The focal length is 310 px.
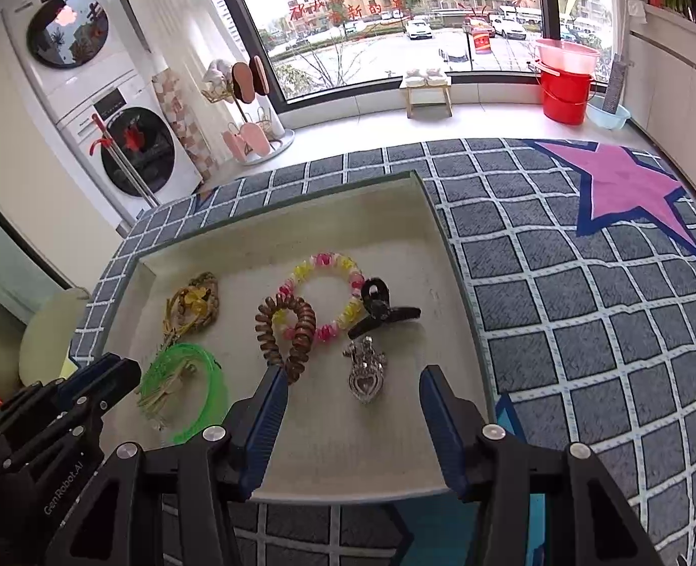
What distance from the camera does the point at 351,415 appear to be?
0.515 feet

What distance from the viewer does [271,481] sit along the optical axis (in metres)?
0.143

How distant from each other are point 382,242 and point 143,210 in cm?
150.3

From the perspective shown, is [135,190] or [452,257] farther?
[135,190]

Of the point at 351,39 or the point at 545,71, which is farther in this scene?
the point at 351,39

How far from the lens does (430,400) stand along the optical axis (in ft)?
0.321

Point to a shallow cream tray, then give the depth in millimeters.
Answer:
(436, 236), 190 millimeters

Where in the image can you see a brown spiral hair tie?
(290,337)

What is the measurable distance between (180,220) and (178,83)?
5.120 feet

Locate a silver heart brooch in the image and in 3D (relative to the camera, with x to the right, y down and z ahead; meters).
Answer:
(367, 372), at (0.010, 0.049, 0.163)

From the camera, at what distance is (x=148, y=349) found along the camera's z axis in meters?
0.230

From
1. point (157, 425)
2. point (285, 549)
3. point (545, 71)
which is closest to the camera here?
point (285, 549)

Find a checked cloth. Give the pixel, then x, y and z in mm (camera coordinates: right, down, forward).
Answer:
(588, 314), at (150, 18, 150)

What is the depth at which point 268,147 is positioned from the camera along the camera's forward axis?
5.285 feet

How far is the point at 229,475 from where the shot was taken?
2.49 inches

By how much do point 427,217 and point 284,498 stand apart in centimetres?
18.7

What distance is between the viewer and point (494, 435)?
2.75 inches

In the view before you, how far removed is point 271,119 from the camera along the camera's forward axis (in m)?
1.666

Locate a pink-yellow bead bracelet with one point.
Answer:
[330,292]

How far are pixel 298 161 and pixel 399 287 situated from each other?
4.883ft

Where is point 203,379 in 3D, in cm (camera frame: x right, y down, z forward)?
(-10.3, 6.8, 19.5)

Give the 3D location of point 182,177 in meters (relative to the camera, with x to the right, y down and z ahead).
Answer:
(-0.944, -0.608, 1.527)
